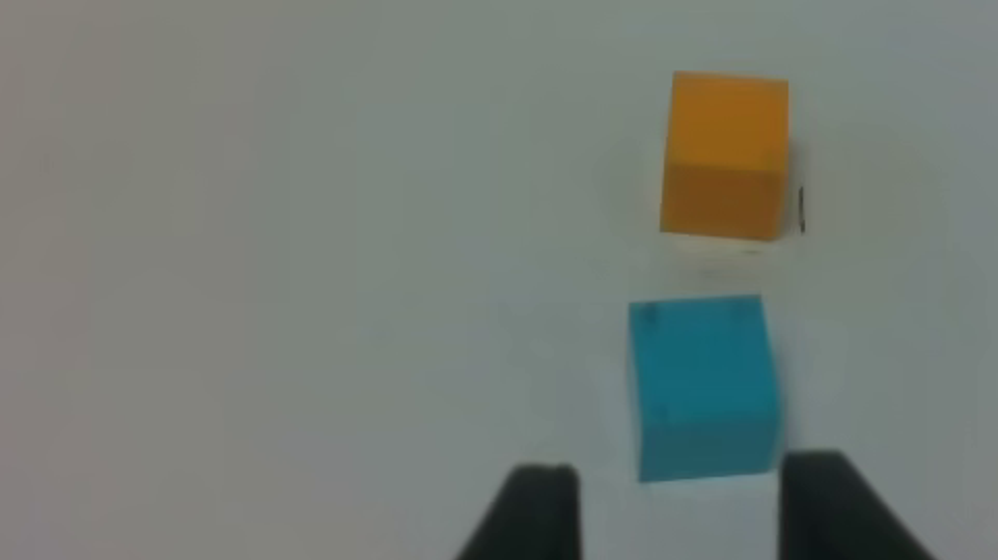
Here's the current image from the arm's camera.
If y coordinates were measured upward from the bottom edge of the photo, which of the orange cube near (727, 160) or the blue cube near (702, 368) would have the larger y? Format: JSON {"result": "the orange cube"}
For someone facing the lens head-on, which arm, right or left, could reach the orange cube near (727, 160) without crossing their body? Format: JSON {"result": "left"}
